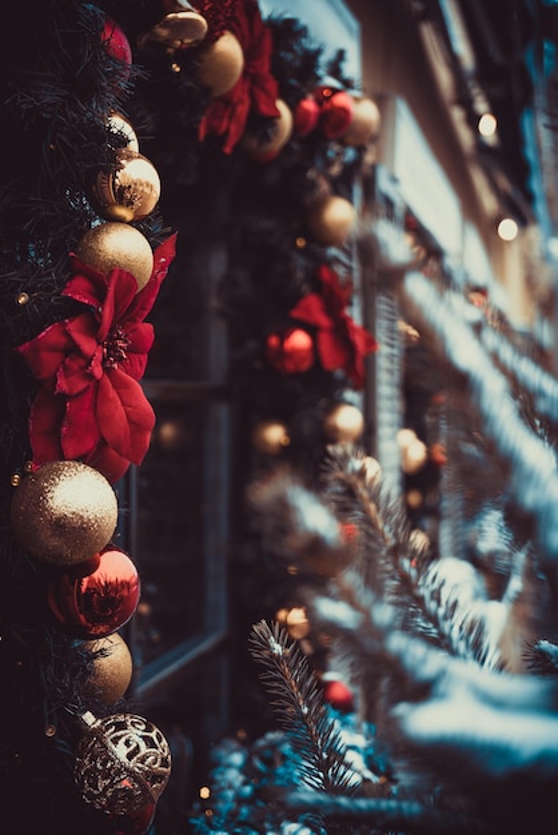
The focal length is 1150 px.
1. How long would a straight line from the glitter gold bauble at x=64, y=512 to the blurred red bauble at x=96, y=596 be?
about 3.4 in
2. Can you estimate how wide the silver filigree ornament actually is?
about 3.0 in
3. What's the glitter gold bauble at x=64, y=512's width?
about 3.2 in
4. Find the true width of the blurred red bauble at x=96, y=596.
about 3.0 in
